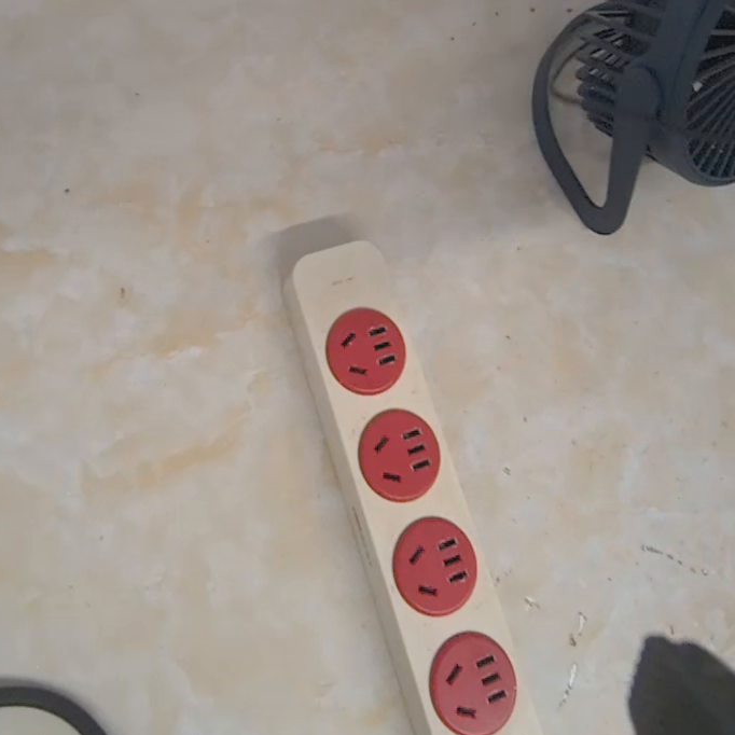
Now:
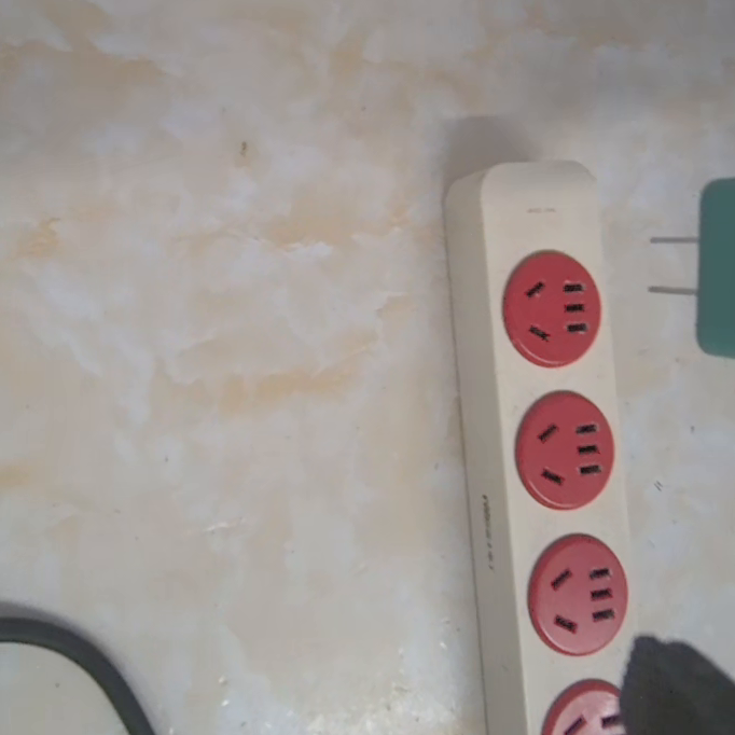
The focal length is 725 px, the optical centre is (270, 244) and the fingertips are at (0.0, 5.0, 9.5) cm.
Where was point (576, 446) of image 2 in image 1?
[406, 449]
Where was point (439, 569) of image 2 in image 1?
[337, 578]
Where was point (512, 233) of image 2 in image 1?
[323, 303]
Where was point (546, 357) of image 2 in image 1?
[369, 387]
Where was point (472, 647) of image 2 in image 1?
[378, 637]
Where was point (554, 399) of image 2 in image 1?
[382, 417]
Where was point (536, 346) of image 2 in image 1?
[358, 381]
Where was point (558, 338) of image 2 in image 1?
[375, 371]
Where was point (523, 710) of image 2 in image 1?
[411, 671]
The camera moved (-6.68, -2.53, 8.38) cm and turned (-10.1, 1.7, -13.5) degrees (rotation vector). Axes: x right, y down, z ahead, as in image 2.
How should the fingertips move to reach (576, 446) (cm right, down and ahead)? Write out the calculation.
Same point in image 1: (406, 449)
Lens distortion: small
With the camera's turn undone = (406, 449) rotated by (10.1, -1.7, 13.5) degrees = (345, 339)
Shift in x = 345 - 576 = -231 px
Pixels from centre = 345 - 270 = 75 px
Depth = (focal length * move right - pixels from centre * move ahead) / shift = (725 * (-6.68) - 75 * 8.38) / (-231) = (-4843 - 628.5) / (-231) = -5471.5 / (-231) = 23.7 cm
Right of the camera ≈ 9.9 cm
Down from the camera ≈ 6.2 cm
Offset = (right, down, depth) - fingertips = (9.9, 6.2, 23.7) - (0.0, 5.0, 9.5) = (9.9, 1.2, 14.2) cm
Between the fingers? no
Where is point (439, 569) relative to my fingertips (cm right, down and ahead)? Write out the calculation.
Same point in image 1: (337, 578)
Lens distortion: small
With the camera's turn undone = (337, 578) rotated by (10.1, -1.7, 13.5) degrees = (252, 438)
Shift in x = 252 - 439 = -187 px
Pixels from centre = 252 - 270 = -18 px
Depth = (focal length * move right - pixels from centre * move ahead) / shift = (725 * (-6.68) - (-18) * 8.38) / (-187) = (-4843 - (-150.84)) / (-187) = -4692.16 / (-187) = 25.1 cm
Right of the camera ≈ 5.8 cm
Down from the camera ≈ 10.5 cm
Offset = (right, down, depth) - fingertips = (5.8, 10.5, 25.1) - (0.0, 5.0, 9.5) = (5.8, 5.5, 15.6) cm
Between the fingers? no
